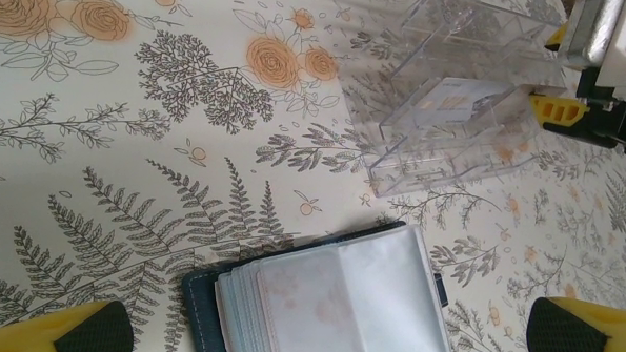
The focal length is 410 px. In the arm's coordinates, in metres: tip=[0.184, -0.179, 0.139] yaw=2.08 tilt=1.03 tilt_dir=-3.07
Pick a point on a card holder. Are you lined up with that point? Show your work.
Card holder: at (198, 284)
Going straight down, the gripper lands at: (170, 339)
Error right in the image ≈ 0.008 m
Error up in the image ≈ 0.025 m
Image right, in the arm's axes = (cos(yaw), sin(yaw)) = (cos(2.08), sin(2.08)) = (-0.487, 0.873)
Image up, in the arm's axes = (-sin(yaw), cos(yaw)) = (-0.873, -0.487)
Move = error right × image right + error up × image up = 0.008 × (-0.487, 0.873) + 0.025 × (-0.873, -0.487) = (-0.026, -0.005) m
New position = tip + move = (0.184, -0.179) + (-0.026, -0.005) = (0.158, -0.184) m
Distance to move = √((-0.026)² + (-0.005)²) = 0.026 m
Lined up (within 0.02 m)? 0.026 ≥ 0.02, so no
